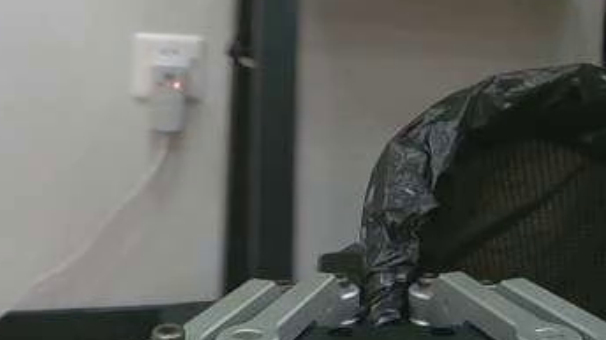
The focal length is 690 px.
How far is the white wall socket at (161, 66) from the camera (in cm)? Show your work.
Actual span ≈ 8.9 cm
Edges: (133, 66), (203, 66)
Span in pixels = 203 - 133 = 70 px
Distance = focal length · actual span / span in pixels = 690 · 8.9 / 70 = 87.7 cm
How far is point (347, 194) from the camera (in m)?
0.998
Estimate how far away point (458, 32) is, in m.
0.997
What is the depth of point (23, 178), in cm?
88.6
